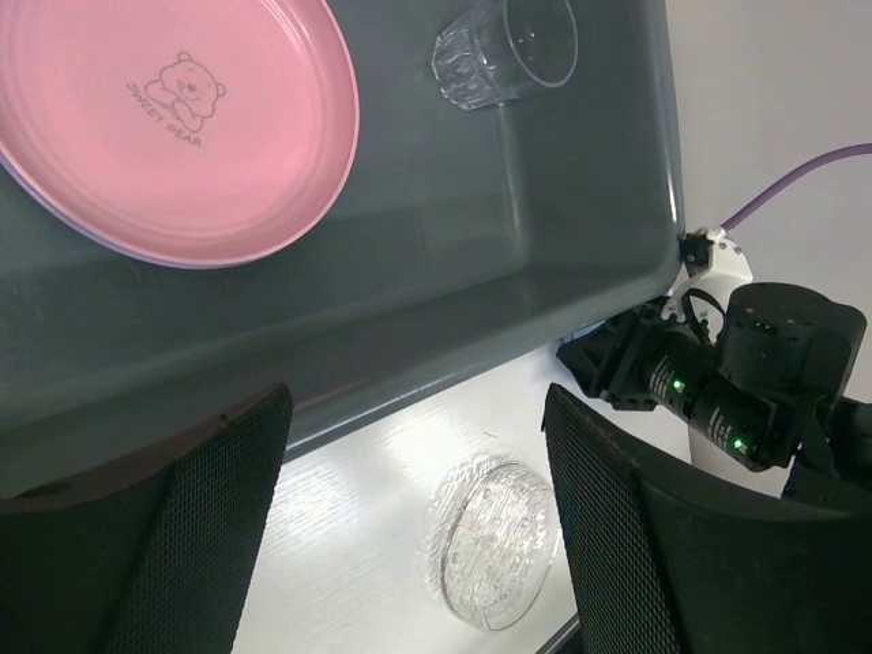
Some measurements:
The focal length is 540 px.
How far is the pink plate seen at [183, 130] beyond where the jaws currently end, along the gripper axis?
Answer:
0.195 metres
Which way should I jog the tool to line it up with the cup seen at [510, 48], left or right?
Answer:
right
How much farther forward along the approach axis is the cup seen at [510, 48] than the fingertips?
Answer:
0.312 metres
